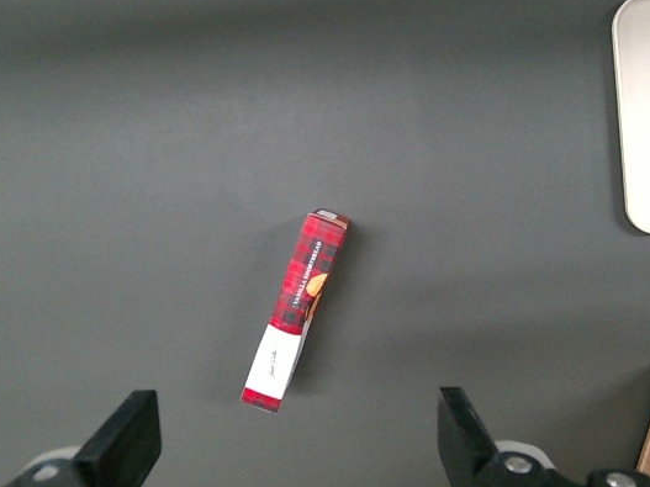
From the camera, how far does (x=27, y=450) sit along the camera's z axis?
2.085ft

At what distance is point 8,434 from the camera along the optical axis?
0.631 metres

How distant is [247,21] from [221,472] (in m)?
0.561

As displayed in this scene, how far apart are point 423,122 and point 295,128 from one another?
5.91 inches

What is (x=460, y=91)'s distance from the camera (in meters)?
0.546

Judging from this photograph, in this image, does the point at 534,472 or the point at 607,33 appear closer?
the point at 534,472

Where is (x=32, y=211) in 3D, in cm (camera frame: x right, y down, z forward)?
(-36.3, -4.0, 59.4)

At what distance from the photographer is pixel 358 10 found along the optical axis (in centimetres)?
54.3

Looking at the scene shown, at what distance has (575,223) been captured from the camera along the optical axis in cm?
55.7

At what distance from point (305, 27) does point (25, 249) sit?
0.439 meters

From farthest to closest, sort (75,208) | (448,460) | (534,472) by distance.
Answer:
(75,208), (448,460), (534,472)

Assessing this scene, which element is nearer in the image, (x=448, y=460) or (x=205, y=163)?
(x=448, y=460)

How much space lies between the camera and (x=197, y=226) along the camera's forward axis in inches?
22.94

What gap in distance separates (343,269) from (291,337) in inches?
4.52

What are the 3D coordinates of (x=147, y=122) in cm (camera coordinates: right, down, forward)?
(-21.3, -14.5, 57.3)

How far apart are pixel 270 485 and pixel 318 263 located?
321 millimetres

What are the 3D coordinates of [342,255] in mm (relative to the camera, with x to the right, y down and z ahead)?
(21, 15, 578)

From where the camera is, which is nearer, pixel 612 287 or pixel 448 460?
pixel 448 460

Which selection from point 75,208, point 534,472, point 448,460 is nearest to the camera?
point 534,472

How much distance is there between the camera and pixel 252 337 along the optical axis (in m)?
0.598

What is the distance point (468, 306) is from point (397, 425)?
17.5 centimetres

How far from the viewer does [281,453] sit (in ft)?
2.007

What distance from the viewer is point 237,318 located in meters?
0.596
